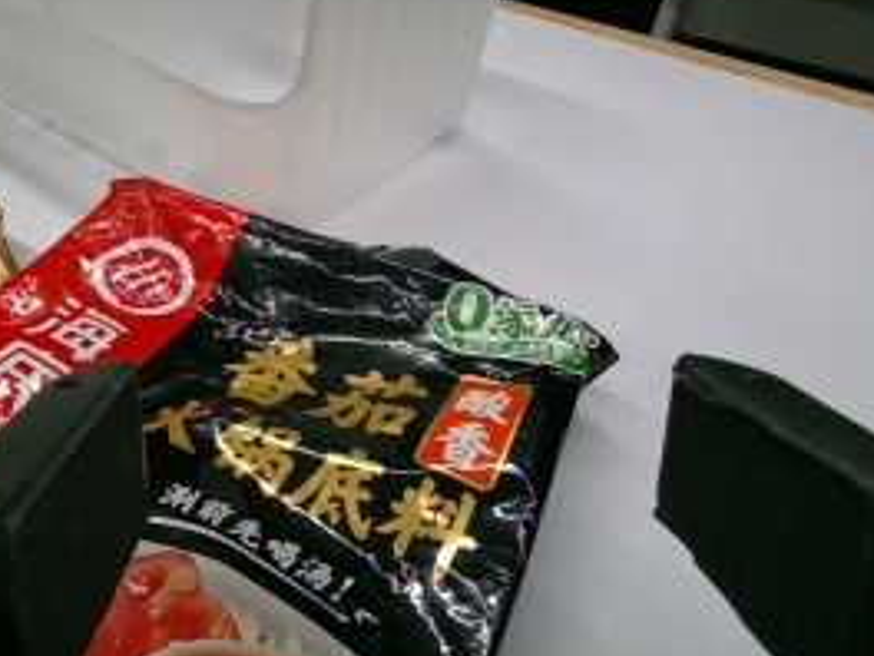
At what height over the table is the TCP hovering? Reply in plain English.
The drop is 67 millimeters.

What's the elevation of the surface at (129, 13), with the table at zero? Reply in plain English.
It's 37 millimeters up.

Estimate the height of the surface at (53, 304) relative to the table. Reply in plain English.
Its height is 29 millimeters.

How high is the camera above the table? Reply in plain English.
It's 151 millimeters up.

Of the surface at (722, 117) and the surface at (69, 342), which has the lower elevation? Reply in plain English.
The surface at (722, 117) is lower.

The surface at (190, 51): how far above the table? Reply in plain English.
Its height is 15 millimeters.

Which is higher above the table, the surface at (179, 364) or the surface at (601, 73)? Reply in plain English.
It's the surface at (179, 364).

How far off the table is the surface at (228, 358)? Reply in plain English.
Its height is 23 millimeters.

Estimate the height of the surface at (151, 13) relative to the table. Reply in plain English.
Its height is 35 millimeters.

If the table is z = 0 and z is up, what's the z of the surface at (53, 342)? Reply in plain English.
It's 29 millimeters up.

